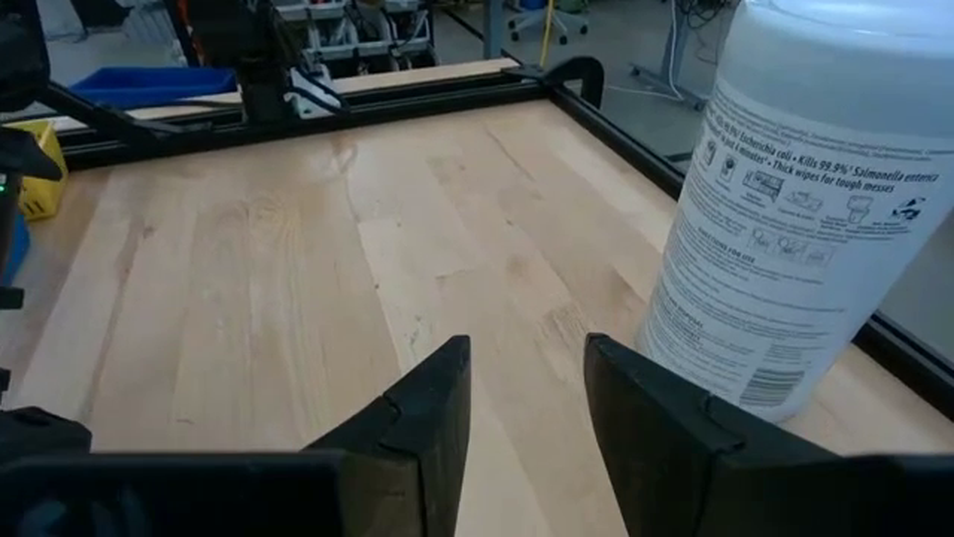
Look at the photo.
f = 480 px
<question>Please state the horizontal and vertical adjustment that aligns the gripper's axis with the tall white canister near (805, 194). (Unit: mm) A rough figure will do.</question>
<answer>Right 116 millimetres and up 18 millimetres</answer>
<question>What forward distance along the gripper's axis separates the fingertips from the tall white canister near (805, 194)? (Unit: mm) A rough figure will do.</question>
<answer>About 89 millimetres</answer>
